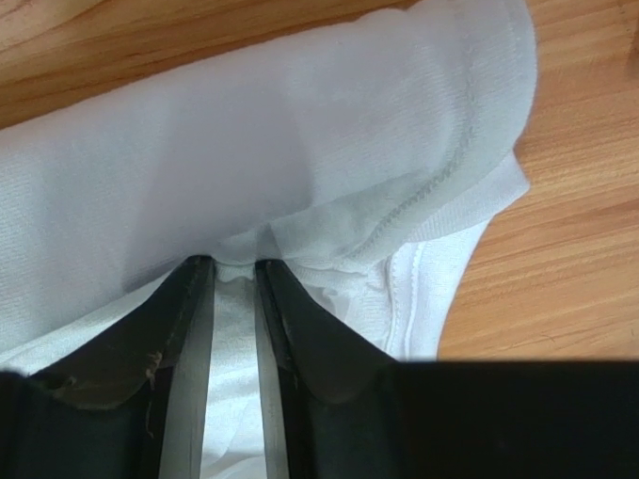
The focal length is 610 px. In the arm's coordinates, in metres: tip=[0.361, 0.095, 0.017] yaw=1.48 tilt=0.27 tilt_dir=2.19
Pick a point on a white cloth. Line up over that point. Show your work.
White cloth: pixel (310, 150)
Where the gripper would land: (226, 258)
Error right in the image ≈ 0.015 m
Error up in the image ≈ 0.038 m
Image right, in the arm's axes = (cos(yaw), sin(yaw)) = (cos(1.48), sin(1.48)) = (0.091, 0.996)
Image up, in the arm's axes = (-sin(yaw), cos(yaw)) = (-0.996, 0.091)
Move = error right * image right + error up * image up = 0.015 * (0.091, 0.996) + 0.038 * (-0.996, 0.091) = (-0.036, 0.018) m
New position = tip + move = (0.361, 0.095) + (-0.036, 0.018) = (0.325, 0.113) m
Length of the move = sqrt((-0.036)^2 + 0.018^2) = 0.040 m
Lined up before moving (within 0.02 m)? 0.040 >= 0.02, so no
